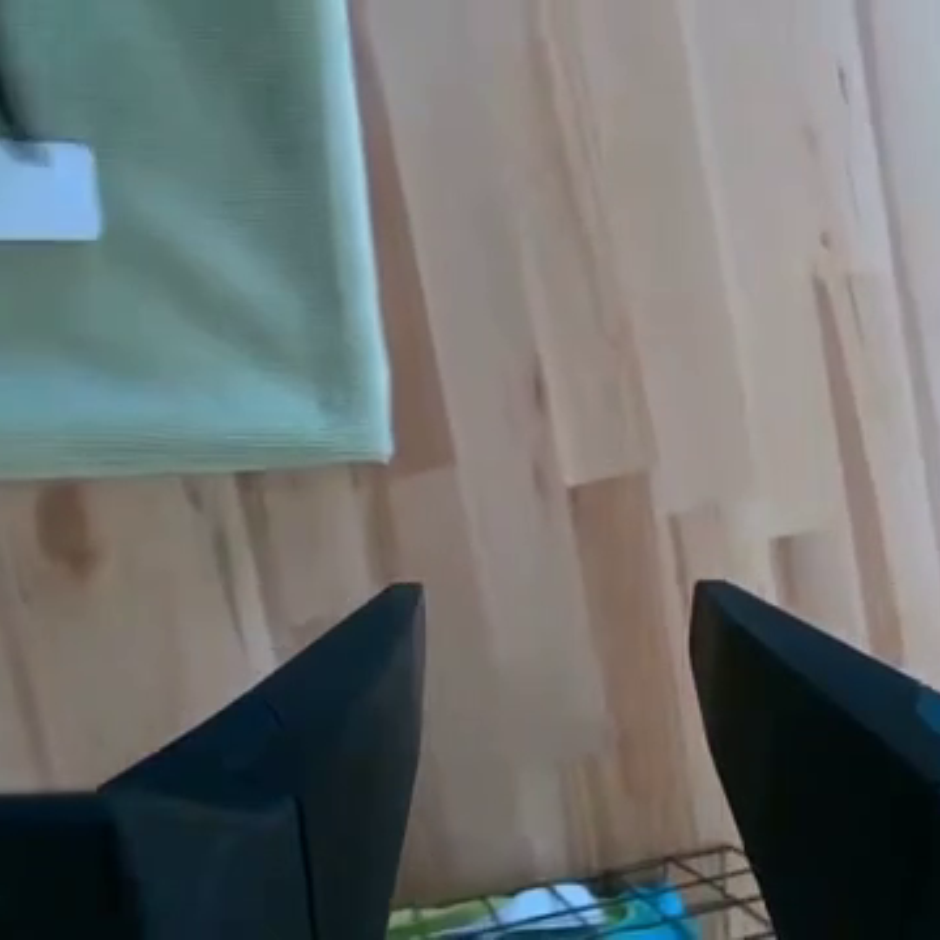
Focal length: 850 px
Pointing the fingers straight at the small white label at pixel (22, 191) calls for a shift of 18 cm left and 4 cm up.
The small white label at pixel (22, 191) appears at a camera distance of 31 cm.
